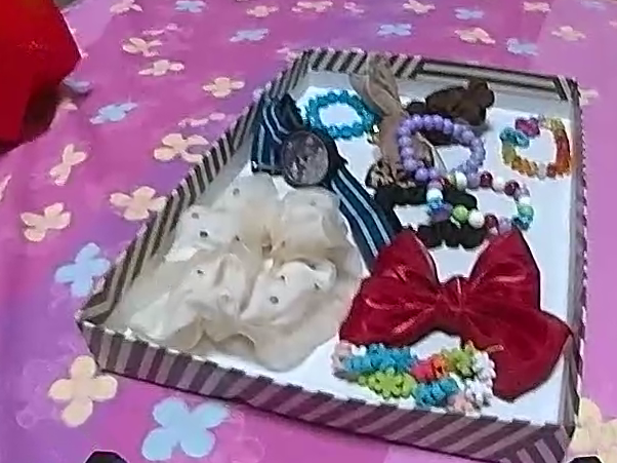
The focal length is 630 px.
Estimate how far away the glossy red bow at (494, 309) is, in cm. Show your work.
Physical span ≈ 10.5 cm
Endpoints: (374, 266), (570, 336)
Apparent span = √((570 − 374)² + (336 − 266)²) = 208 px
Distance = focal length × physical span / apparent span = 630 × 10.5 / 208 = 31.8 cm
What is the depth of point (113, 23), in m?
0.664
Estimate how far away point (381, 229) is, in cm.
35.1
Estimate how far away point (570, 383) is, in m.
0.255
